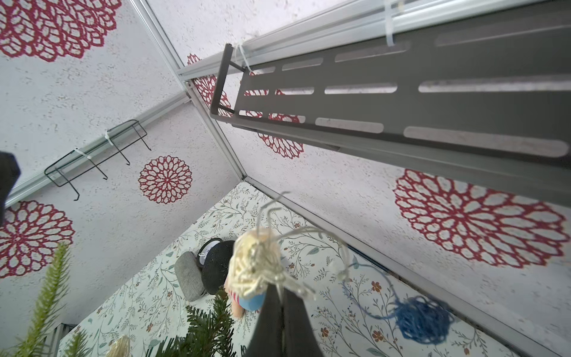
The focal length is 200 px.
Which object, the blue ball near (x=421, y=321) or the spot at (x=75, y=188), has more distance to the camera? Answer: the spot at (x=75, y=188)
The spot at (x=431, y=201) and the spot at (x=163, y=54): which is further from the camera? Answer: the spot at (x=163, y=54)
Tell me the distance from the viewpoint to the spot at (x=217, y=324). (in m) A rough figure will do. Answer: about 0.22 m
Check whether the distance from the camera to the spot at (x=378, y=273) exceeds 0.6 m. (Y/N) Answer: N
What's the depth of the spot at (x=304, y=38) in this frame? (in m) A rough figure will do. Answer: about 0.23 m
